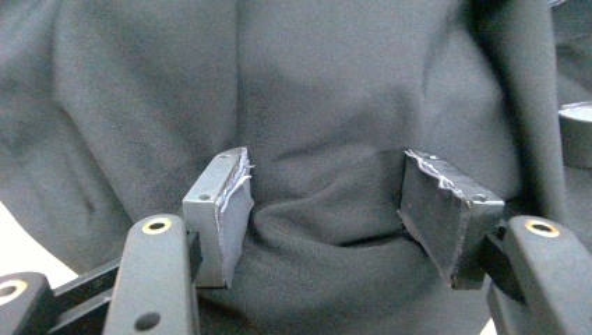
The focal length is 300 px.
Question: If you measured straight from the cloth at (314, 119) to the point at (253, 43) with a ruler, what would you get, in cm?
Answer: 3.6cm

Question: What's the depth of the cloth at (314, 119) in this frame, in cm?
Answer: 11.3cm

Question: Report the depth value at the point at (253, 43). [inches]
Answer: 4.4in

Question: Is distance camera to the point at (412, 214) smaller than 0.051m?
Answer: no

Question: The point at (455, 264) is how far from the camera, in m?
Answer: 0.076m

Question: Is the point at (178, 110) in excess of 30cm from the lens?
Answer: no

